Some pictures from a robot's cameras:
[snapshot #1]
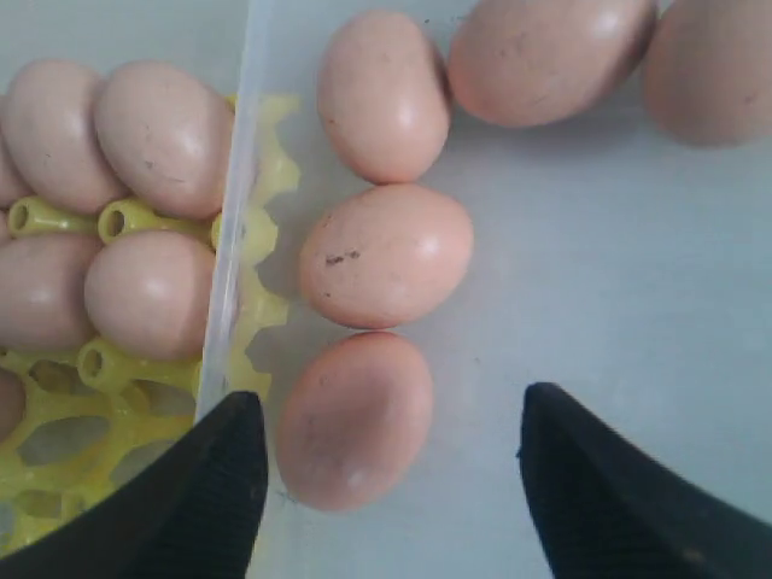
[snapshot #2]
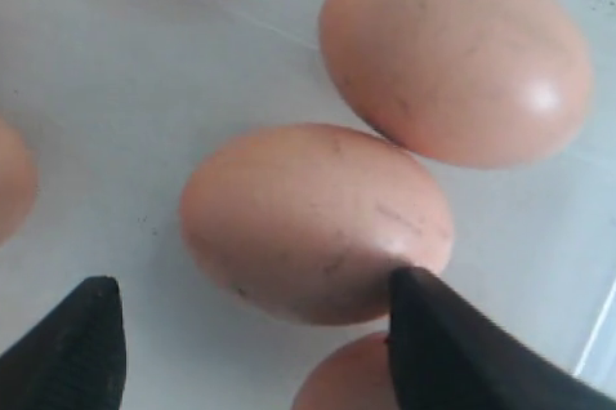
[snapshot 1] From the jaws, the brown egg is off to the left as seen in the photo.
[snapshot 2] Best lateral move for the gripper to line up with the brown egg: right.
